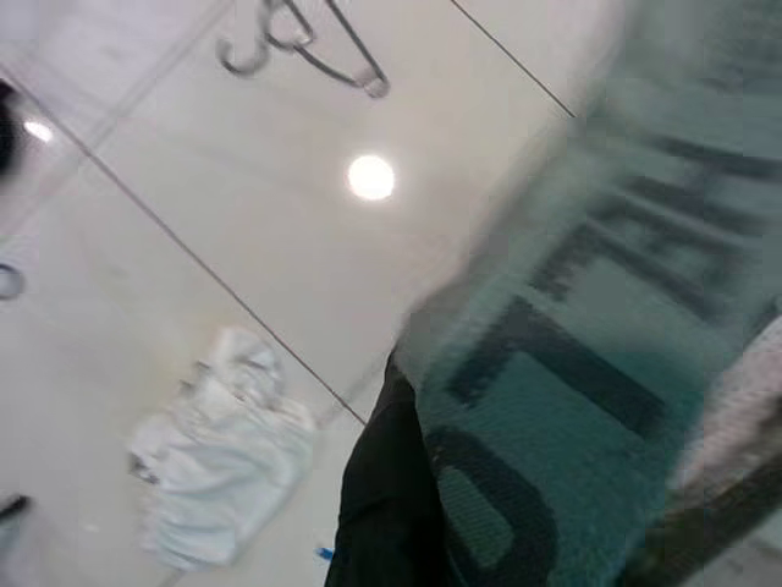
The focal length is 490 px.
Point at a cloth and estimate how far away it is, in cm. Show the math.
Position in the image: (224, 457)
Opposite edges: (142, 543), (282, 386)
Apparent size = √((282 - 142)² + (543 - 386)²) = 210 px
Real size ≈ 29.7 cm
Distance from the camera = focal length × real size / apparent size = 490 × 29.7 / 210 = 69.3 cm
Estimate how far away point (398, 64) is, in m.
0.729
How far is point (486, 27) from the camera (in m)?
0.730
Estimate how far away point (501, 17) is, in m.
0.730
